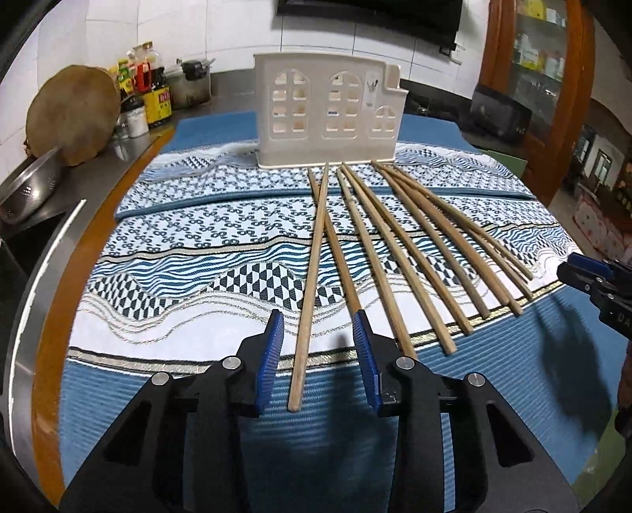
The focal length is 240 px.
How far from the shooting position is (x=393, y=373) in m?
0.075

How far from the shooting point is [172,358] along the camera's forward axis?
12.1cm

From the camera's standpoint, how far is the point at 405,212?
0.241m

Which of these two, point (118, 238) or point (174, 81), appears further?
point (174, 81)

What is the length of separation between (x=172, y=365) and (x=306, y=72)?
281 millimetres

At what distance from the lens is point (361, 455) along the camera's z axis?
94mm

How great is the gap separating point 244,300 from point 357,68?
258 millimetres

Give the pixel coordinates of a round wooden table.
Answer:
(51, 315)

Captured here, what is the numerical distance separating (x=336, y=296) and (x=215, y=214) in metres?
0.142

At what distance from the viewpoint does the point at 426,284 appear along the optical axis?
176mm

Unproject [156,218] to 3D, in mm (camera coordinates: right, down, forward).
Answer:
(-168, -38, 209)

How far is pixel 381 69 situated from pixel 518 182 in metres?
0.362

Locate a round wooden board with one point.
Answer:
[75,115]

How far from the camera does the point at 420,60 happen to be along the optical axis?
2.870 feet

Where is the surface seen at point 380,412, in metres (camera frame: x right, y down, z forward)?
(0.020, 0.051, 0.065)

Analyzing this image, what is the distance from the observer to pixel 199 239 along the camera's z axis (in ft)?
0.637

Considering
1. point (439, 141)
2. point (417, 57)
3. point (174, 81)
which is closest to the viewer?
point (439, 141)

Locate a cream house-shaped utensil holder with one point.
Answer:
[327, 115]

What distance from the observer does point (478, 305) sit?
16.0cm

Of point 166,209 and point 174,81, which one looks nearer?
point 166,209
